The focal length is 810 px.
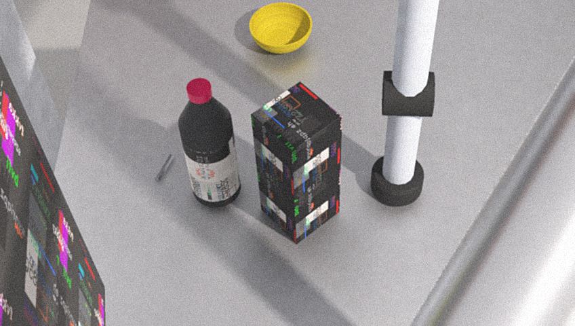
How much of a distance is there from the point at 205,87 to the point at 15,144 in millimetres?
372

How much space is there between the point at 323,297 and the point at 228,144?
22.7cm

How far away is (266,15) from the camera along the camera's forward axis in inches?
51.51

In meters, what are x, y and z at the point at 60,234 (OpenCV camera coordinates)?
(-0.203, 0.064, 0.725)

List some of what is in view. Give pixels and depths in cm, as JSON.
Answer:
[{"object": "bottle", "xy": [209, 147], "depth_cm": 100.9}, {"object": "bowl", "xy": [281, 27], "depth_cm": 131.7}, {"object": "box", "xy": [298, 160], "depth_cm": 93.8}]

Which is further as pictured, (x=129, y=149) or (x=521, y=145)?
(x=129, y=149)

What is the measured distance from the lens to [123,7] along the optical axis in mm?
1366

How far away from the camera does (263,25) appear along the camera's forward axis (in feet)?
4.292

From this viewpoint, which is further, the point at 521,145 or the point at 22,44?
the point at 22,44

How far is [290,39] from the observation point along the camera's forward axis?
130.0cm

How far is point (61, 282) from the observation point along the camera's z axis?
0.705m

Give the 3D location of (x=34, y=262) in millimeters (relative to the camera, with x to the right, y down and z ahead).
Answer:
(-195, 77, 626)

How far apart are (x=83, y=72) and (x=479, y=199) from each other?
2.088 feet

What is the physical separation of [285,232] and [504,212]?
81.7cm

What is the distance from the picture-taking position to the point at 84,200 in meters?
1.132

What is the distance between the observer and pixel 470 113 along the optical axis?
3.941 feet

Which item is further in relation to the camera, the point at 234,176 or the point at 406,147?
the point at 234,176

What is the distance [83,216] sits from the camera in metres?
1.116
